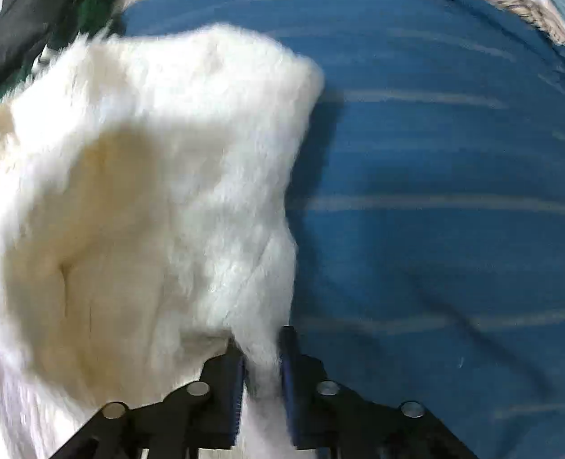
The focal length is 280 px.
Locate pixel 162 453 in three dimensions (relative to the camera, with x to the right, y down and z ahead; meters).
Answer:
(-0.028, 0.053, 0.046)

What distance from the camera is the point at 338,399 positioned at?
0.068 meters

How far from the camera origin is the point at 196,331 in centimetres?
10.1

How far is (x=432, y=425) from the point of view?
54mm

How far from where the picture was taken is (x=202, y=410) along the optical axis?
2.58 inches

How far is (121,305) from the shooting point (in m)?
0.099

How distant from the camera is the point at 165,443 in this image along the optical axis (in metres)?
0.049

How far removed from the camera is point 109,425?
0.050 metres

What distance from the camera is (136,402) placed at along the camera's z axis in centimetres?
9.1

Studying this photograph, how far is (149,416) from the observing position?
0.189 feet
